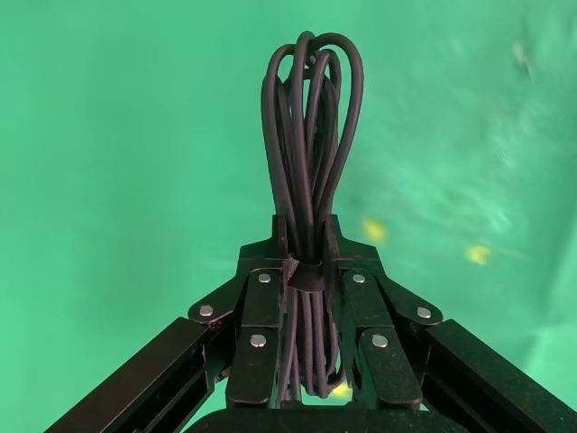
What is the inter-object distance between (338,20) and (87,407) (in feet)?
0.846

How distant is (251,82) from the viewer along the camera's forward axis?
259 millimetres

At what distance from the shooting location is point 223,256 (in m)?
0.283

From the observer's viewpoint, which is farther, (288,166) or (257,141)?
(257,141)

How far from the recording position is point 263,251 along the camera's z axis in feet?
0.449

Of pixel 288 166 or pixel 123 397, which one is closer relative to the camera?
pixel 123 397

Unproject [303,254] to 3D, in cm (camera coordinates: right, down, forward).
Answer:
(0.6, 1.6, 15.7)

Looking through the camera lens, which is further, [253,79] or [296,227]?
[253,79]

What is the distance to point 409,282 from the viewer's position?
31.5 cm

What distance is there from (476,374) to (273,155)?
0.099 meters

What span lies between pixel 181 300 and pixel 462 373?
9.12 inches

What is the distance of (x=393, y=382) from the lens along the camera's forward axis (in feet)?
0.264

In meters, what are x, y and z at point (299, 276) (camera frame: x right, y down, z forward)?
(0.004, 0.024, 0.155)

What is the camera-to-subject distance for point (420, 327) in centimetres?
10.2

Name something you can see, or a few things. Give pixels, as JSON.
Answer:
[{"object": "cable", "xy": [309, 135]}]

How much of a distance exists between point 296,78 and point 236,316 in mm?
91

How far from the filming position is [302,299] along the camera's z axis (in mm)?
155

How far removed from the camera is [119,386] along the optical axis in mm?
80
